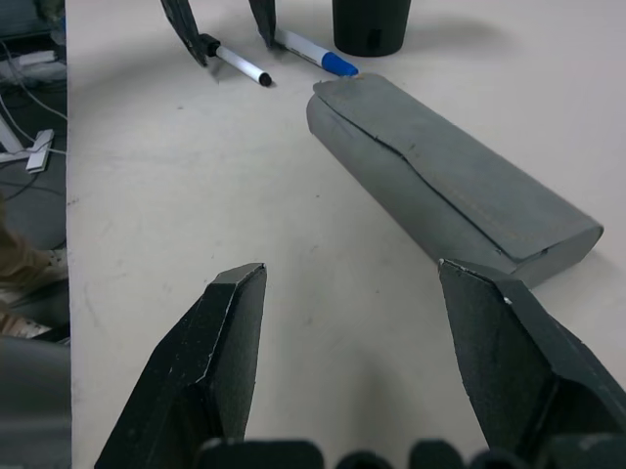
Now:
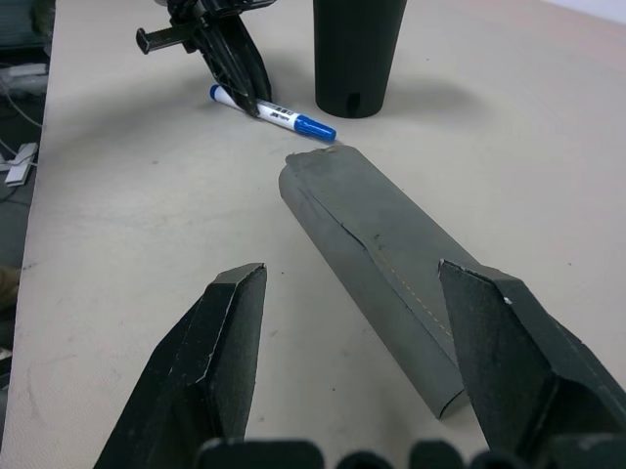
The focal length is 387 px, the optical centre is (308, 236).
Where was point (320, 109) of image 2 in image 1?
[339, 50]
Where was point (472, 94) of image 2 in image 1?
[495, 28]
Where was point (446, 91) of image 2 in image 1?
[467, 27]
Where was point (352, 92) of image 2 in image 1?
[372, 29]
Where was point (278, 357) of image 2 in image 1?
[321, 267]
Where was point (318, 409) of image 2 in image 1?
[364, 310]
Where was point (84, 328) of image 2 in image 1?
[131, 252]
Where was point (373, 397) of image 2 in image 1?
[417, 297]
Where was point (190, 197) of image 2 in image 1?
[219, 136]
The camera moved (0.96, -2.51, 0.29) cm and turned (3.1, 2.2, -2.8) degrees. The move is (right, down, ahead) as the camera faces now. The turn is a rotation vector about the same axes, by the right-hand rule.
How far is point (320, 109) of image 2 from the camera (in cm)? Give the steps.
Same point in image 1: (339, 50)
Lens distortion: small
Corrected for the turn = (339, 50) rotated by (-3.1, -2.2, 2.8) degrees = (332, 77)
Shift in y = 77 − 109 = -32 px
Pixels from centre = 77 − 236 = -159 px
Depth = (focal length × move down − pixels from centre × move ahead) ÷ shift = (387 × (-2.51) − (-159) × 0.29) ÷ (-32) = (-971.37 − (-46.11)) ÷ (-32) = -925.26 ÷ (-32) = 28.9 cm
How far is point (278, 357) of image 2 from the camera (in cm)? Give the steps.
Same point in image 1: (321, 267)
Lens distortion: small
Corrected for the turn = (321, 267) rotated by (-3.1, -2.2, 2.8) degrees = (304, 288)
Shift in y = 288 − 357 = -69 px
Pixels from centre = 288 − 236 = 52 px
Depth = (focal length × move down − pixels from centre × move ahead) ÷ shift = (387 × (-2.51) − 52 × 0.29) ÷ (-69) = (-971.37 − 15.08) ÷ (-69) = -986.45 ÷ (-69) = 14.3 cm
